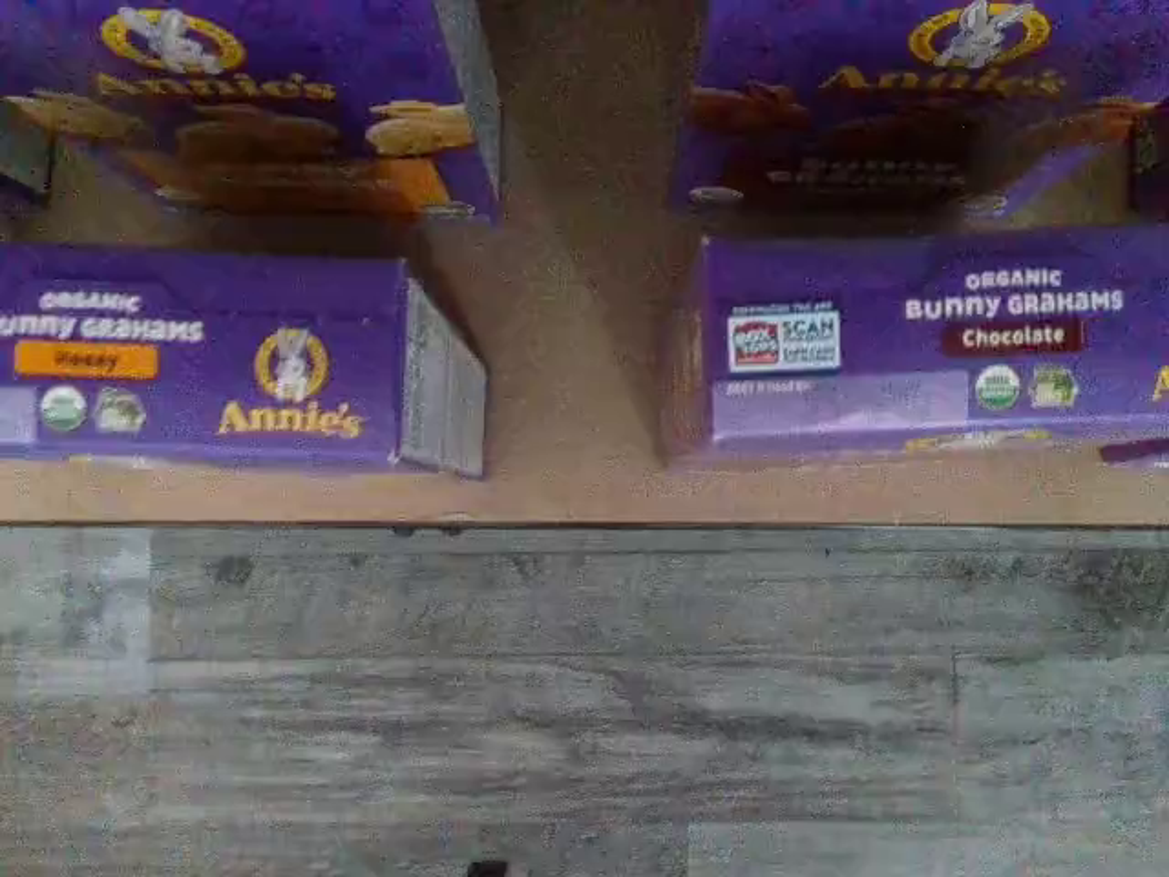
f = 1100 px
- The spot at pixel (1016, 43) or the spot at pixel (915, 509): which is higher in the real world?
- the spot at pixel (1016, 43)
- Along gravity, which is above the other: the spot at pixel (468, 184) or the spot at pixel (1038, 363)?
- the spot at pixel (1038, 363)
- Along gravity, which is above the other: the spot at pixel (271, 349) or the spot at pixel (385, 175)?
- the spot at pixel (271, 349)
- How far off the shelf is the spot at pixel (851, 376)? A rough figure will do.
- 0.20 meters
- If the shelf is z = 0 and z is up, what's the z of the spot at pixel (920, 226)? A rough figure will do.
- 0.00 meters
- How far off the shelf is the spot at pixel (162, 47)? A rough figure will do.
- 0.17 meters
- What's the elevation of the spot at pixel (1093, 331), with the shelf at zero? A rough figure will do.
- 0.21 meters
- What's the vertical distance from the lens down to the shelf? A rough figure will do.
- 0.45 meters
